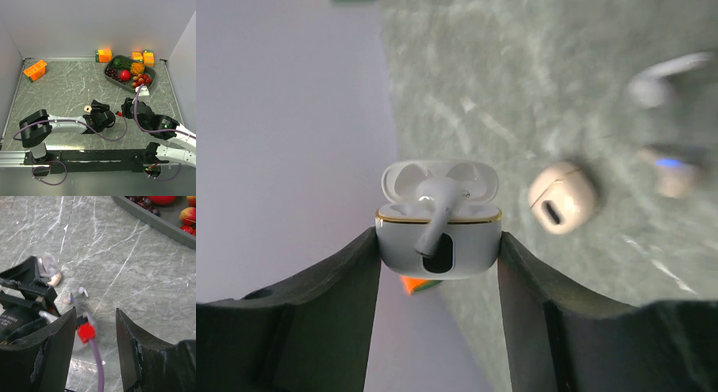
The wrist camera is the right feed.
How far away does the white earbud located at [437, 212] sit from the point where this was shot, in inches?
5.2 inches, roughly.
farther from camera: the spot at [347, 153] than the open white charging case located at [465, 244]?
yes
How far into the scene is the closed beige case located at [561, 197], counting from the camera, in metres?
It's about 0.209 metres away.
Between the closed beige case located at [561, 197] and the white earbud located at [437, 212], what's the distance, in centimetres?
Close to 10.9 centimetres.
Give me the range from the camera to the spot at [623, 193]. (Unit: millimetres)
It's about 192 millimetres away.
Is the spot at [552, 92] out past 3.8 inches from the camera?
yes
